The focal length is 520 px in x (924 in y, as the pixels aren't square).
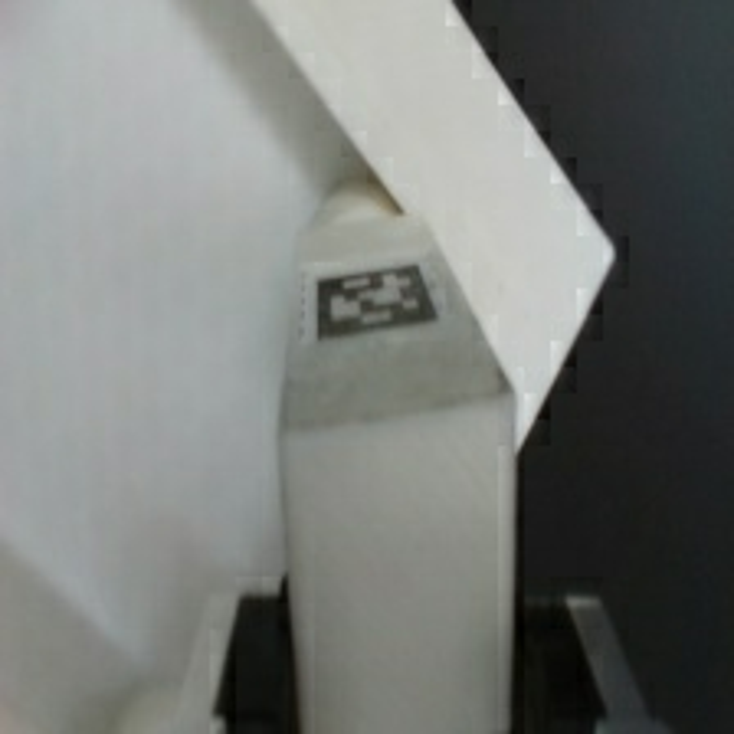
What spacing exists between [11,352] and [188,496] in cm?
5.6

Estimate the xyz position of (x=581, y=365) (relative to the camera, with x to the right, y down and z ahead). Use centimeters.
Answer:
(6.8, 0.1, 16.7)

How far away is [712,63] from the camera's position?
15.2cm

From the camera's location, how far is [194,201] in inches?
5.85

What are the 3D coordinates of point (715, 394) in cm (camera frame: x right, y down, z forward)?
(11.4, 0.6, 17.2)

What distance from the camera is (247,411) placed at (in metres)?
0.161

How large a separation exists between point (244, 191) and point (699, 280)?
0.464 ft

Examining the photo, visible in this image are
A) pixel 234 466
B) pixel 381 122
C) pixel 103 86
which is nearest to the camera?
pixel 381 122

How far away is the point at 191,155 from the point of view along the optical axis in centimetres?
14.6

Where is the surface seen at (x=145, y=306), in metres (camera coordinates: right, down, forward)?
(-0.067, -0.009, 0.153)

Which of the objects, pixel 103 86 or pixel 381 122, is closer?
pixel 381 122

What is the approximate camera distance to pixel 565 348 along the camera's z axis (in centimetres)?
13.5

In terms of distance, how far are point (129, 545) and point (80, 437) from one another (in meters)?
0.025

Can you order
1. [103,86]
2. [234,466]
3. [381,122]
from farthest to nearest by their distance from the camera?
[234,466] > [103,86] > [381,122]

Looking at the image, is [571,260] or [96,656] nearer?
[571,260]

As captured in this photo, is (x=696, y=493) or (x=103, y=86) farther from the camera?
(x=696, y=493)

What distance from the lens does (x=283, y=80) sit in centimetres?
14.3

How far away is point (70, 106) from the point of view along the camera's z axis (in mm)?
142

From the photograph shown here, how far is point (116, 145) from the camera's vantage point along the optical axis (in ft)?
0.474

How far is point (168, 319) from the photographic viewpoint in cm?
15.5

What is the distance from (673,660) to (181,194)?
0.192 m

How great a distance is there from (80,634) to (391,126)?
0.140 metres
